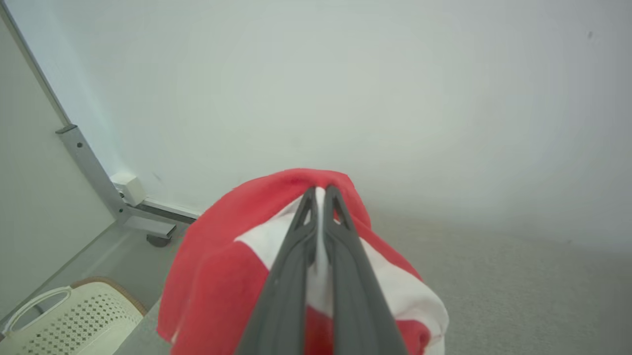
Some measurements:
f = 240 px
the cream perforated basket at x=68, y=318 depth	48.4 cm.
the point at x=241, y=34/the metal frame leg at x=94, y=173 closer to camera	The point at x=241, y=34.
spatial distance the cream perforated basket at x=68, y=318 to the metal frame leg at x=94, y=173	36.5 cm.
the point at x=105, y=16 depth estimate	47.4 cm.
